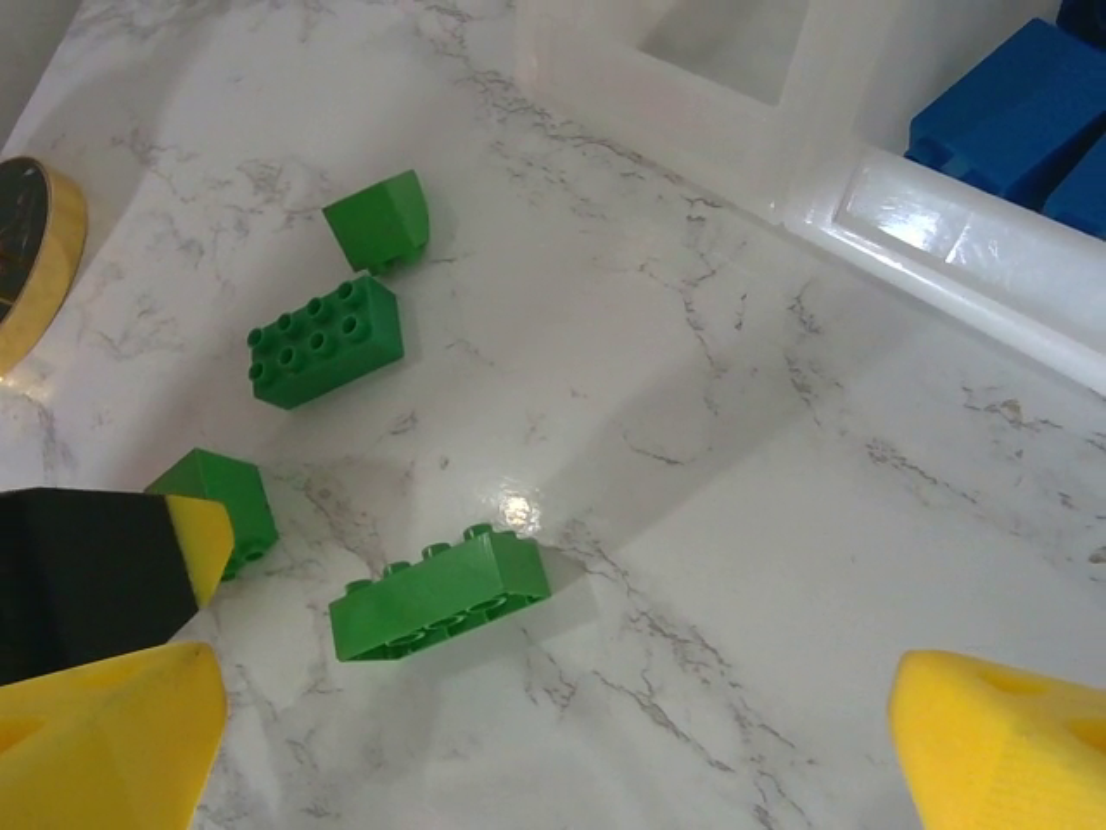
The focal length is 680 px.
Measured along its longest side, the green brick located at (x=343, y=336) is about 67mm.
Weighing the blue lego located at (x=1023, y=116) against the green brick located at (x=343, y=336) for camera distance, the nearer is the blue lego.
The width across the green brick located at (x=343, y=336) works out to 35mm.
